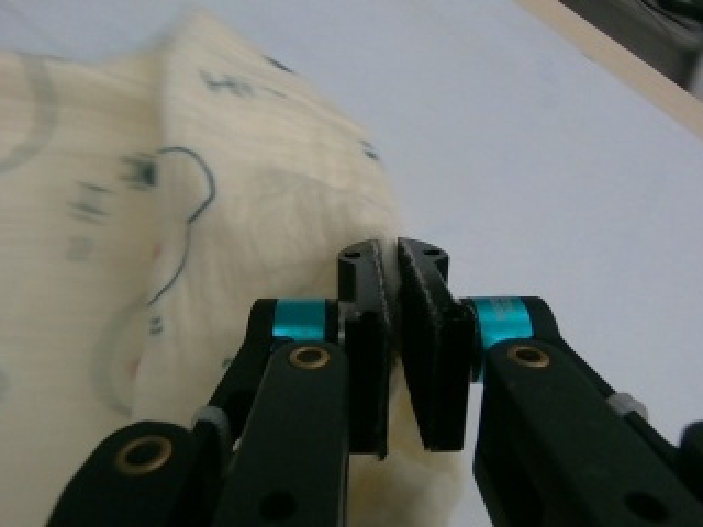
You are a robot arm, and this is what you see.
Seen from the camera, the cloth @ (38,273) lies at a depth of 154 mm.
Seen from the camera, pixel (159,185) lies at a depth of 168 mm.
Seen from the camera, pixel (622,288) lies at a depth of 219 mm.
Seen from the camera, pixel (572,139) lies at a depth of 255 mm.
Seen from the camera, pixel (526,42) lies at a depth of 282 mm.
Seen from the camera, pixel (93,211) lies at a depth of 167 mm.
